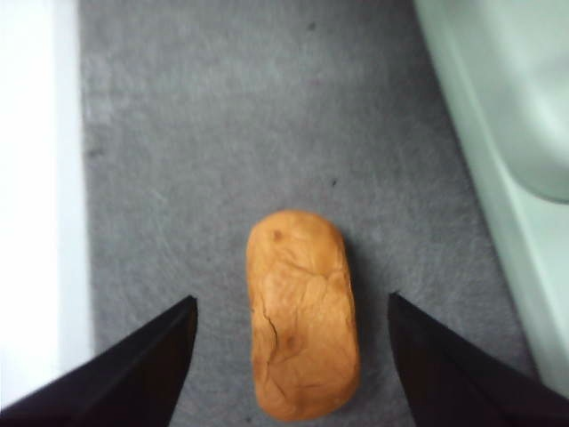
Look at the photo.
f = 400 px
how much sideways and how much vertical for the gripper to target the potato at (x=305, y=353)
right 0.005m; down 0.039m
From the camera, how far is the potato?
around 0.161m
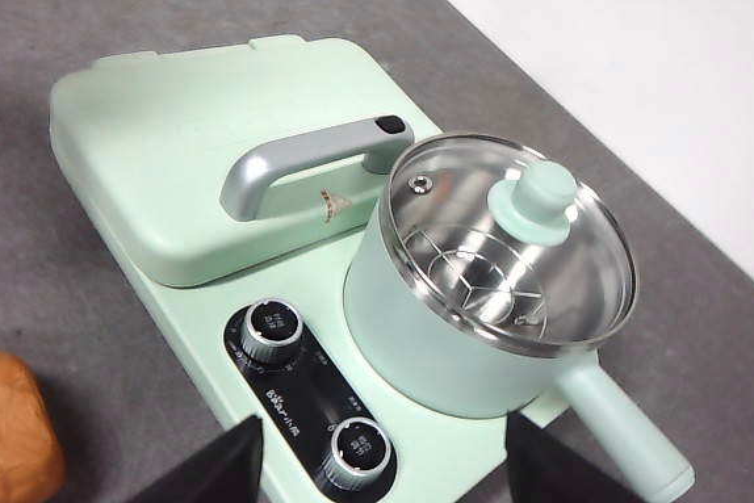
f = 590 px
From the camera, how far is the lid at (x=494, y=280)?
around 0.397m
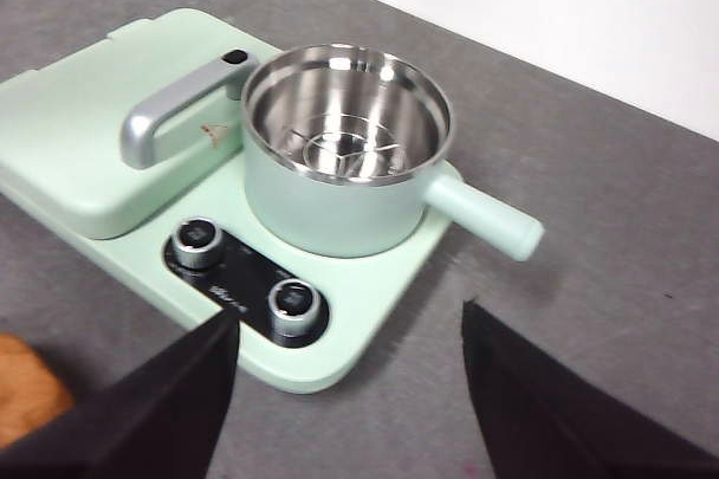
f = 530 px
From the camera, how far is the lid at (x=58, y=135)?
around 0.407m
